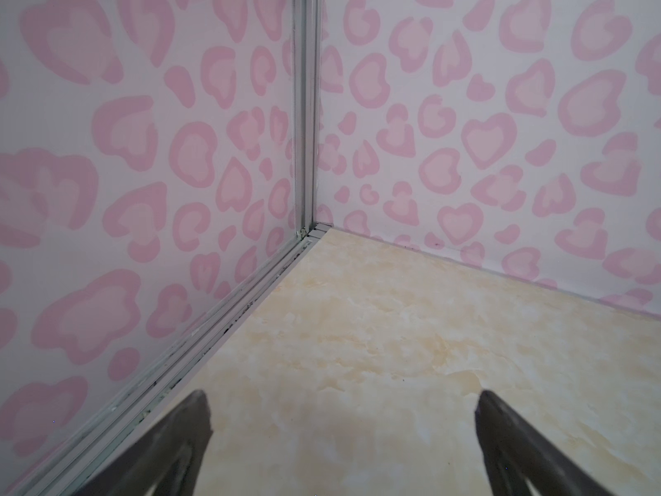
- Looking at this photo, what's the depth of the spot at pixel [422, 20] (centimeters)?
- 39 centimeters
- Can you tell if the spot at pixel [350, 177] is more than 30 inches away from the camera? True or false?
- False
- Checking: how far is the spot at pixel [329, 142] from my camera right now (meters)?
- 0.52 meters
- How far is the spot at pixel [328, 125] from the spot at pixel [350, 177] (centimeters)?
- 10 centimeters
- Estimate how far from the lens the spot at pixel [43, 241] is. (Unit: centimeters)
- 23 centimeters
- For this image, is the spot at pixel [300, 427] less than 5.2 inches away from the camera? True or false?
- False
